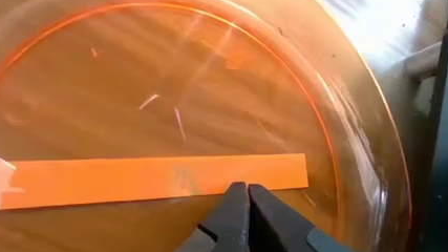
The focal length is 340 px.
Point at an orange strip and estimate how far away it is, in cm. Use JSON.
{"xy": [23, 184], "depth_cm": 8.7}
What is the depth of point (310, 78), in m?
0.128
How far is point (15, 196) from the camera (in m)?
0.086
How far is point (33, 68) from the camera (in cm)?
9.2
